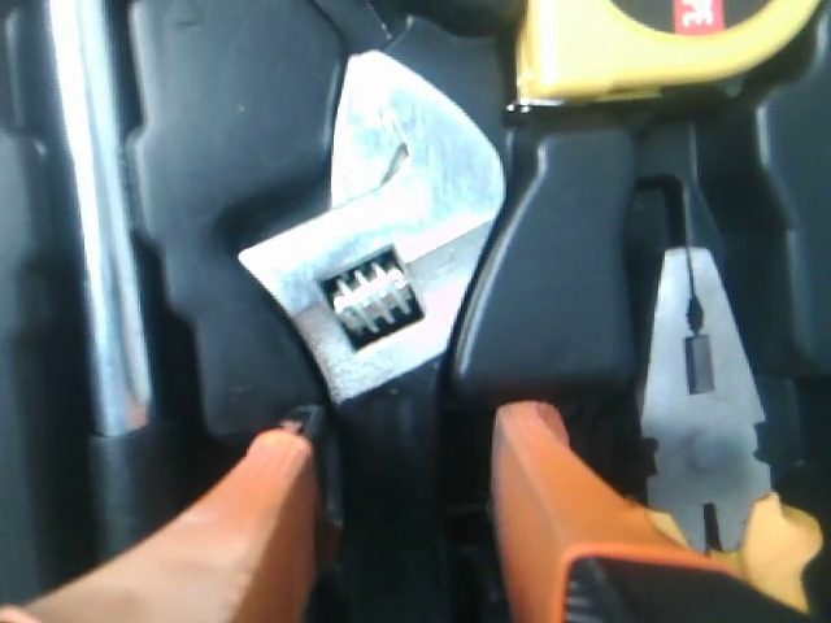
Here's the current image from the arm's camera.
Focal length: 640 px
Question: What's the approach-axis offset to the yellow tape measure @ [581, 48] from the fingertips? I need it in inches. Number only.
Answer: 0.4

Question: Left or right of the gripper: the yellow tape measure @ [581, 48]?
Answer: right

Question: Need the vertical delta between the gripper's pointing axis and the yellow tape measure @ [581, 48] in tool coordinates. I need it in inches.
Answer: up: 2.8

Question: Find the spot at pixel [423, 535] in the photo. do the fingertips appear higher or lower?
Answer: higher

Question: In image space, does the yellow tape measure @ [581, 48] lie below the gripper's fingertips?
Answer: no

